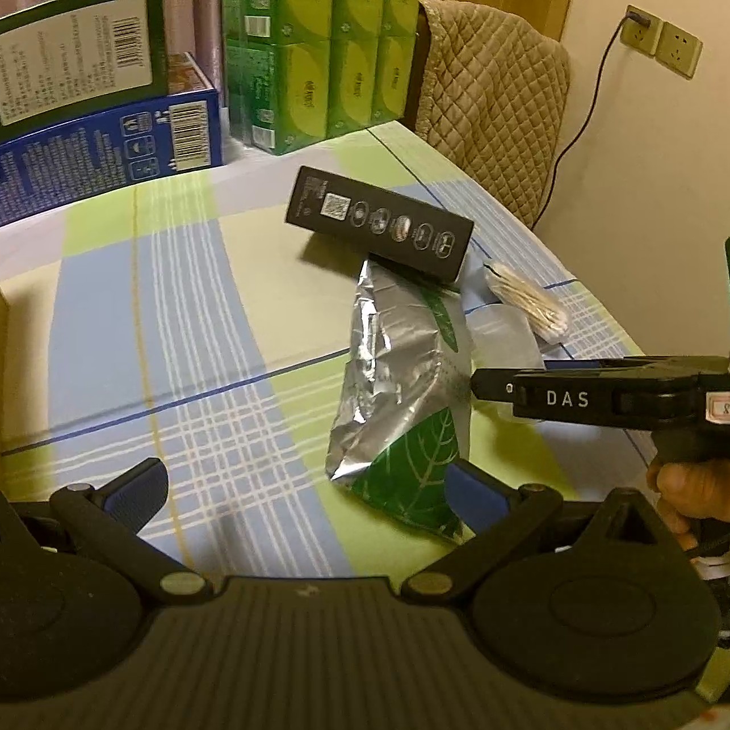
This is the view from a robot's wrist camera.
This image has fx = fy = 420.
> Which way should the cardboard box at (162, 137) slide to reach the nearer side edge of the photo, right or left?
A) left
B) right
A
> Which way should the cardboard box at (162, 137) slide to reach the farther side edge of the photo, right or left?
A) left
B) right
B
